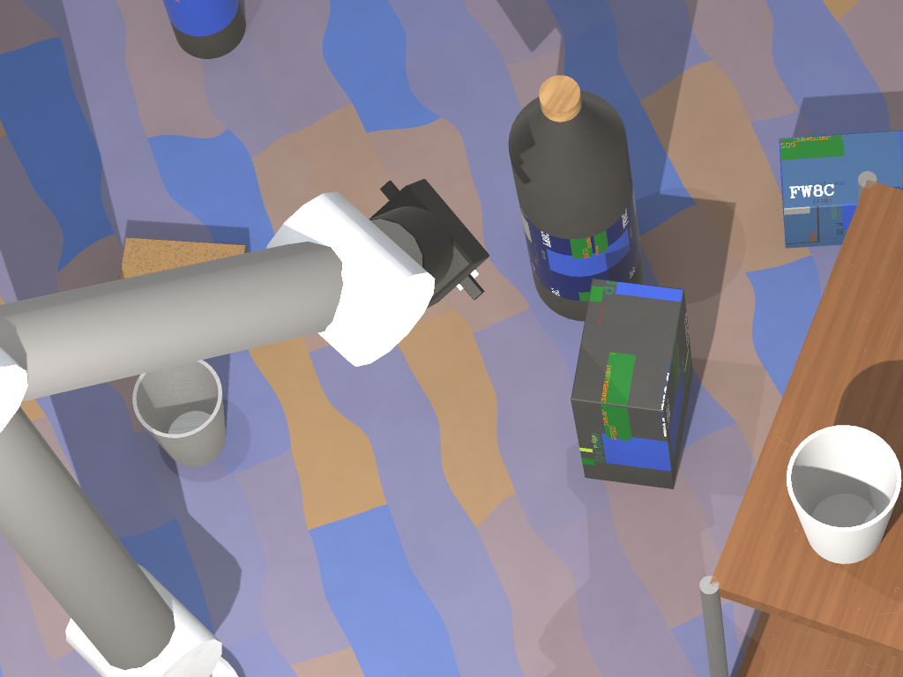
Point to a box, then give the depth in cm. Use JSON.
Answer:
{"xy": [632, 383], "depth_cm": 282.9}

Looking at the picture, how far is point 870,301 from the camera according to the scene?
2688mm

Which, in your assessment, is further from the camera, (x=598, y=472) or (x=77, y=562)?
(x=598, y=472)

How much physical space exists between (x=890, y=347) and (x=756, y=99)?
1.538 ft

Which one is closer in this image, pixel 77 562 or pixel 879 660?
pixel 77 562

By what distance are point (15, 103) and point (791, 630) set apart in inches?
31.15

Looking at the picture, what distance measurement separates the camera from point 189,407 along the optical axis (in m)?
3.022

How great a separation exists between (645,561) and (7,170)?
63.0cm

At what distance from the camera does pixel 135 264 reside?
10.003ft

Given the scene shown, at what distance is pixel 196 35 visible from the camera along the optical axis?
3120 millimetres

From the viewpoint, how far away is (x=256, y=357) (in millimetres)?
3045

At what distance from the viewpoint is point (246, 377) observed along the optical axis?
303.9 centimetres

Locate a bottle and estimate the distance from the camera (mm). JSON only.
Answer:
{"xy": [574, 195], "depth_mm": 2817}

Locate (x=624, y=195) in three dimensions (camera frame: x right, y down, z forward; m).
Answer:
(0.130, -0.108, 2.872)

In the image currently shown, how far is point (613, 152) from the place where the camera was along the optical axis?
281.4 cm

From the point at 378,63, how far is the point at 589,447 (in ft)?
1.368

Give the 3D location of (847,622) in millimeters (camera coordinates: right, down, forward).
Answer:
(269, 193, 2595)

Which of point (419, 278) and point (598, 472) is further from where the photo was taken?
point (598, 472)

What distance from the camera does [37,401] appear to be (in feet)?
10.002
